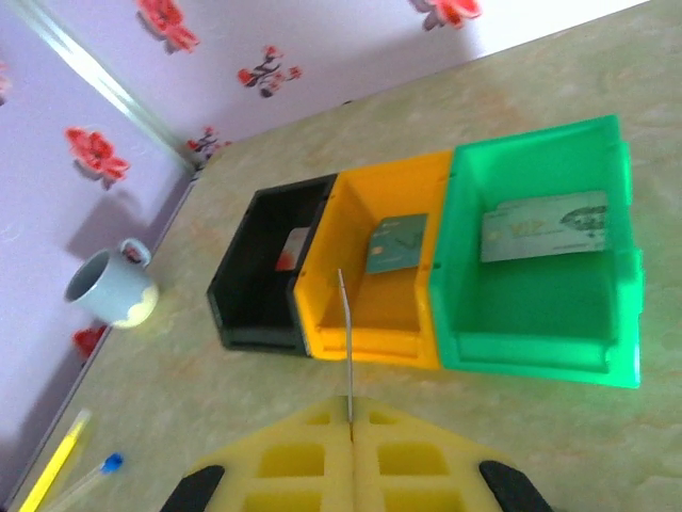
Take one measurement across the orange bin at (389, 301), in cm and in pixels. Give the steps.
Actual span: about 18.2 cm
Edge pixels: (365, 360), (376, 166)
Span in pixels = sqrt((376 - 365)^2 + (360 - 166)^2) = 194 px
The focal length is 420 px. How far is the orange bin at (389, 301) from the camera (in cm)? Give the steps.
Distance = focal length * actual span / span in pixels = 420 * 18.2 / 194 = 39.4 cm
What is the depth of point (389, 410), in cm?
8.3
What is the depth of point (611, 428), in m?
0.256
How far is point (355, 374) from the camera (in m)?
0.373
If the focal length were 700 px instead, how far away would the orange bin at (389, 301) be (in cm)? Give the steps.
Distance = focal length * actual span / span in pixels = 700 * 18.2 / 194 = 65.7 cm
